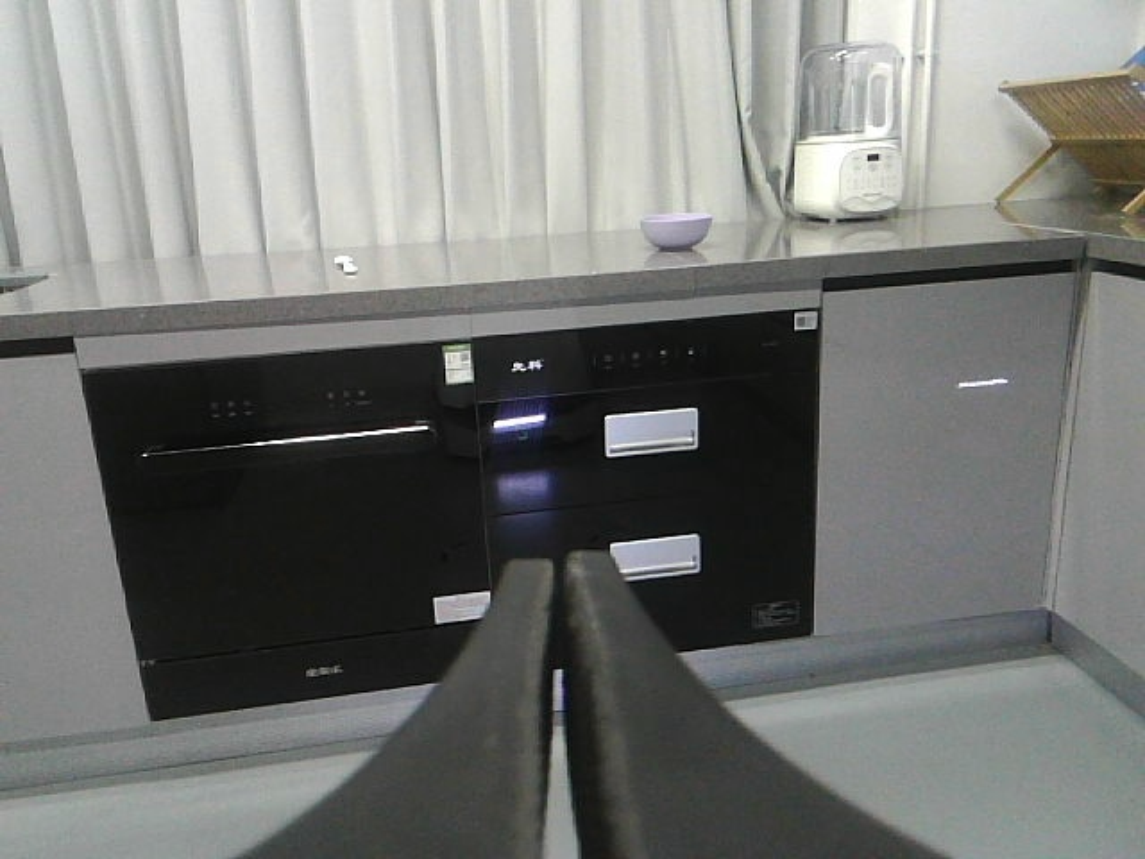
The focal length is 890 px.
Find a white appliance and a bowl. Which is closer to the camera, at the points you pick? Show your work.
White appliance: pixel (848, 147), depth ≈ 184.9 cm
Bowl: pixel (673, 231), depth ≈ 157.8 cm
Comparison: 157.8 < 184.9
Answer: bowl
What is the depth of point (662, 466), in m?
1.533
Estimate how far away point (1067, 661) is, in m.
1.725
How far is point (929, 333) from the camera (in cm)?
152.5
